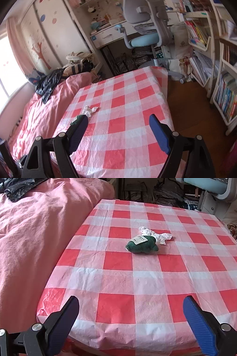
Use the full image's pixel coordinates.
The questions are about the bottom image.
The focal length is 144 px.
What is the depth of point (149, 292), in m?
0.237
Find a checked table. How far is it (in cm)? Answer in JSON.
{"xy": [154, 274], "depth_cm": 26.9}
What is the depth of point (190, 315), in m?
0.098
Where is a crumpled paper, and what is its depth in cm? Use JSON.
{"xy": [155, 234], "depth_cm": 35.1}
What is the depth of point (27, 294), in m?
0.196
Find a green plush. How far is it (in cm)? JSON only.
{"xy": [142, 245], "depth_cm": 30.1}
